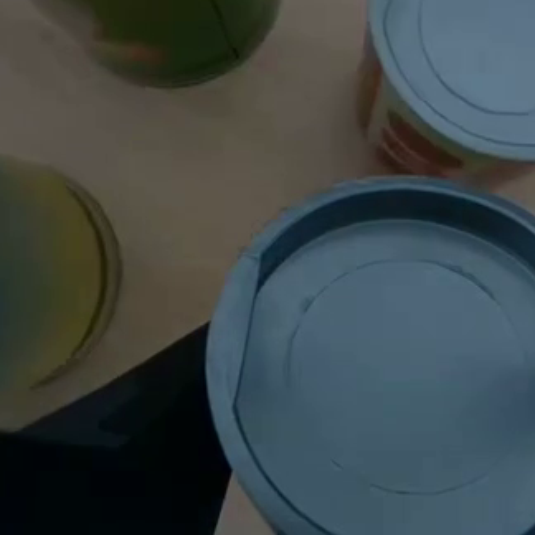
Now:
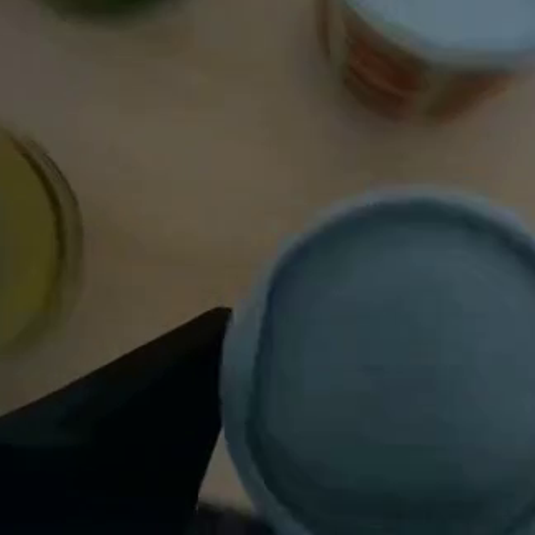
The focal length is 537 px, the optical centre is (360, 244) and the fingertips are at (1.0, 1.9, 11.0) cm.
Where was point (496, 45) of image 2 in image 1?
[526, 140]
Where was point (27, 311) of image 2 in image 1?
[64, 348]
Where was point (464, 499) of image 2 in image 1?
out of view
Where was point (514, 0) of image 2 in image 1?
out of view
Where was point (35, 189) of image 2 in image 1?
[86, 234]
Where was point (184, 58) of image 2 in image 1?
[231, 124]
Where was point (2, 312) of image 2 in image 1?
[44, 349]
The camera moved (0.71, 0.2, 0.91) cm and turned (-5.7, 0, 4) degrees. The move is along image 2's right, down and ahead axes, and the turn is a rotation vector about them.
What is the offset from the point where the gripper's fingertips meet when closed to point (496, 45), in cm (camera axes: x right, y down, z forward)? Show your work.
Match in image 1: (526, 140)
Lens distortion: small
With the camera's turn undone = (526, 140) rotated by (5.7, 0, -4) degrees = (521, 72)
Shift in y = 72 - 45 = 27 px
Pixels from centre = 72 - 244 = -172 px
Depth = (focal length * move down - pixels from centre * move ahead) / shift = (537 * 0.2 - (-172) * 0.91) / 27 = (107.4 - (-156.52)) / 27 = 263.92 / 27 = 9.8 cm
Right of the camera = (x - centre x) * depth / focal length = (496 - 360) * 9.8 / 537 = 2.5 cm
Down from the camera = (y - centre y) * depth / focal length = (45 - 244) * 9.8 / 537 = -3.6 cm
From the fingertips = (right, down, depth) - fingertips = (2.5, -3.6, 9.8) - (1.0, 1.9, 11.0) = (1.5, -5.5, -1.2) cm
Would the fingertips close on that exact spot? no
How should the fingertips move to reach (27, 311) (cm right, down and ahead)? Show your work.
Match in image 1: (64, 348)
Lens distortion: small
With the camera's turn undone = (64, 348) rotated by (5.7, 0, -4) degrees = (75, 313)
Shift in x = 75 - 27 = 48 px
Pixels from centre = 75 - 360 = -285 px
Depth = (focal length * move right - pixels from centre * move ahead) / shift = (537 * 0.71 - (-285) * 0.91) / 48 = (381.27 - (-259.35)) / 48 = 640.62 / 48 = 13.3 cm
Right of the camera = (x - centre x) * depth / focal length = (27 - 360) * 13.3 / 537 = -8.2 cm
Down from the camera = (y - centre y) * depth / focal length = (311 - 244) * 13.3 / 537 = 1.7 cm
From the fingertips = (right, down, depth) - fingertips = (-8.2, 1.7, 13.3) - (1.0, 1.9, 11.0) = (-9.2, -0.2, 2.3) cm
Would the fingertips close on that exact spot? no
